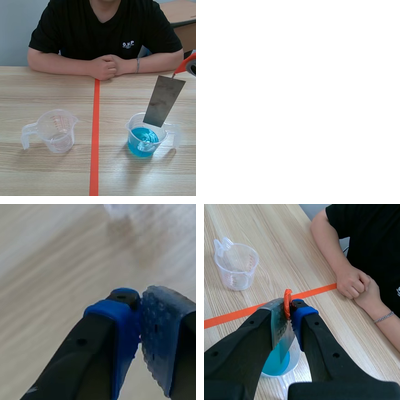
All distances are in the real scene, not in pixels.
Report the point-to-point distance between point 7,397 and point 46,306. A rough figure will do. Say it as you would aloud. Six centimetres.
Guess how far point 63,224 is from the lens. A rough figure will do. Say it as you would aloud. Twenty-five centimetres.
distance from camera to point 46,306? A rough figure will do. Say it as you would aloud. Twenty-four centimetres.
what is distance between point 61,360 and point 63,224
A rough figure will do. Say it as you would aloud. Eighteen centimetres.
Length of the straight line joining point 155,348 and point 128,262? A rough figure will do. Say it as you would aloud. Twelve centimetres.
